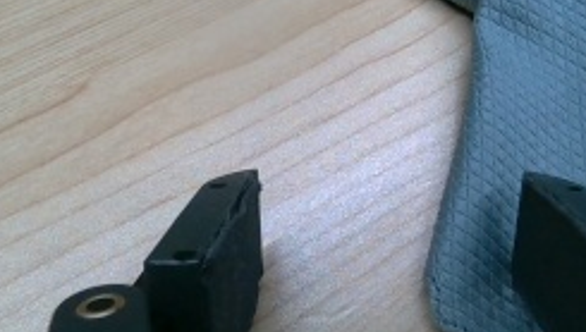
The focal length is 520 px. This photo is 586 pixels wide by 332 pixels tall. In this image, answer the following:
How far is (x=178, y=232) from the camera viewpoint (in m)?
0.075

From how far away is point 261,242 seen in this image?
108 millimetres

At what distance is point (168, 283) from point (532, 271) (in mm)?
57

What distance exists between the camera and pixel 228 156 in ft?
0.408

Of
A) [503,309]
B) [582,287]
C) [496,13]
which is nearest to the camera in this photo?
[582,287]

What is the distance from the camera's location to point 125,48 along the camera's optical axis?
14.6 centimetres

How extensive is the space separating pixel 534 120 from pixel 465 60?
0.037 m

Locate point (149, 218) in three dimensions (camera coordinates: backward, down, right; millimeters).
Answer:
(-117, 12, -31)

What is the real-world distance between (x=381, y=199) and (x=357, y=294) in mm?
23

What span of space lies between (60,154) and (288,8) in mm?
72

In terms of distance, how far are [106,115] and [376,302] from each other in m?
0.081

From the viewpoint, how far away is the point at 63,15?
154mm

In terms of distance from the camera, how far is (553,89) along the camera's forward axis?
11.1 centimetres

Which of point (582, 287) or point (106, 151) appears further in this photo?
point (106, 151)

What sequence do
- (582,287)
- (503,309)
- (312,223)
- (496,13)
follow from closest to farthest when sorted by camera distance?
(582,287), (503,309), (312,223), (496,13)

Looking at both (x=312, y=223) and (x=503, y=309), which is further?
(x=312, y=223)

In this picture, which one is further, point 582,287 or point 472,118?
point 472,118

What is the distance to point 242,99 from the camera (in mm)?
133

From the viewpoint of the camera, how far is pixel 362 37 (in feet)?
0.469

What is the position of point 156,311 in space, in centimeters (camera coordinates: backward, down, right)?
(-6.9, 1.9, -1.8)

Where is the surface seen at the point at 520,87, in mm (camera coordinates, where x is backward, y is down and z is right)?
(-110, -17, 50)

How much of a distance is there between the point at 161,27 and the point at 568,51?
0.107m

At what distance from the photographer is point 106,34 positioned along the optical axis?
149mm
